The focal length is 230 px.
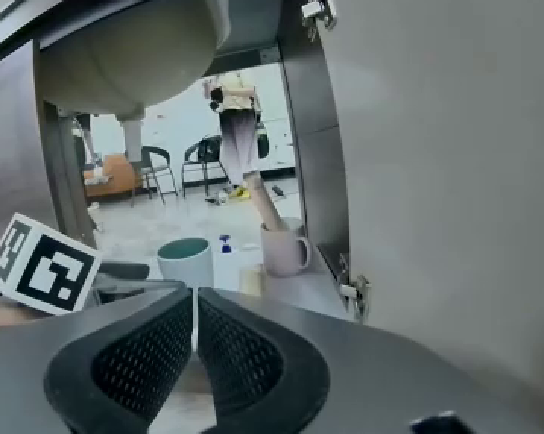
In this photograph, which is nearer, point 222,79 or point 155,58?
point 155,58

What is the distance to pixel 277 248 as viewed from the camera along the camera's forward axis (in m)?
0.419

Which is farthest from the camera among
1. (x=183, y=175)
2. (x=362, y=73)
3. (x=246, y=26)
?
(x=183, y=175)

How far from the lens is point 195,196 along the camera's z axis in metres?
2.530

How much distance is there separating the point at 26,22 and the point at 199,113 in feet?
10.269

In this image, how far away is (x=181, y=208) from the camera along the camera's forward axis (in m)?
2.060

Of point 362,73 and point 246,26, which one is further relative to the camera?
point 246,26

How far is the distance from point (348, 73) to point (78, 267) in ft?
0.922

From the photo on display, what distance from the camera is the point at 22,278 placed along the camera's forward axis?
0.106m

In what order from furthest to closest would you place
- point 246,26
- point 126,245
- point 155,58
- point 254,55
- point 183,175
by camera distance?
point 183,175 > point 126,245 > point 254,55 > point 246,26 > point 155,58

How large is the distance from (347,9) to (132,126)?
18.25 inches

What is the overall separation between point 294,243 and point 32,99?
0.463 meters

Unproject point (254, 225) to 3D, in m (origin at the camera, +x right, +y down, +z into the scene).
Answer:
(-0.106, 0.053, 1.453)

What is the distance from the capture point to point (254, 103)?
1985 mm

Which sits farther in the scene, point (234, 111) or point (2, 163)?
point (234, 111)

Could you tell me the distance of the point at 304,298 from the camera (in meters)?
0.374

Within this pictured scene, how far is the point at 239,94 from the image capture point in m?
1.848

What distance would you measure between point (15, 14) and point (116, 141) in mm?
3538

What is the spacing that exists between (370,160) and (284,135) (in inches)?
106.33

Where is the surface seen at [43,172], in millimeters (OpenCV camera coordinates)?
(-285, -46, 194)

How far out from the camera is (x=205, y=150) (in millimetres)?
2572

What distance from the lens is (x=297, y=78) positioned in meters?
0.407

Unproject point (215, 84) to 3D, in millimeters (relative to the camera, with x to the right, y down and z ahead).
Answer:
(-467, -1202, 1813)
